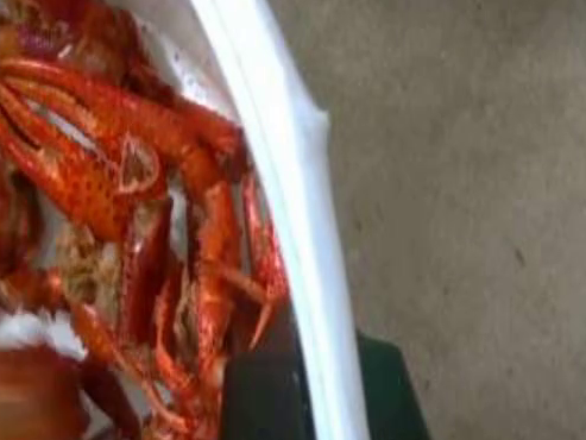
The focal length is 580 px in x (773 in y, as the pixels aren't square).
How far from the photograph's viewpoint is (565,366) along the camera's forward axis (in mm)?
688

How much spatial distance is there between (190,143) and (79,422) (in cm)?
7.4

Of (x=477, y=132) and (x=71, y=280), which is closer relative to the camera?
(x=71, y=280)

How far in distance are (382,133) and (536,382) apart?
29.0 cm

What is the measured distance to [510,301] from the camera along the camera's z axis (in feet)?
2.307

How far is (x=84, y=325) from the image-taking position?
0.543 feet

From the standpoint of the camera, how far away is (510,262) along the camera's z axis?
70.2cm

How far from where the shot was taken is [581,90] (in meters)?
0.678

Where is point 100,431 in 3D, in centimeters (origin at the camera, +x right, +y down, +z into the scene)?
(-5.9, 4.9, 17.1)

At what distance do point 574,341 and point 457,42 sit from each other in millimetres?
296

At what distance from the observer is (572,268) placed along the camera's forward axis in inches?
26.92

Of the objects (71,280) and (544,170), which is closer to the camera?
(71,280)

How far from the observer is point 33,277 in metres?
0.172

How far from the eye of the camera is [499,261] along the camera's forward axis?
2.314ft

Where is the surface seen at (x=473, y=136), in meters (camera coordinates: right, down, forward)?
(0.213, -0.073, 0.711)

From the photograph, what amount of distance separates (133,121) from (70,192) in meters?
0.024

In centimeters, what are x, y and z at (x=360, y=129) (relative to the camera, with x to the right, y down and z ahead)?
(8.4, -8.4, 74.8)

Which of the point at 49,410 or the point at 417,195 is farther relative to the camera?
the point at 417,195

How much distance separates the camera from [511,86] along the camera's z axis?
0.698m

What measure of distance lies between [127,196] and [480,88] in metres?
0.619

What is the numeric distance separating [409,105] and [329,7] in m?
0.138
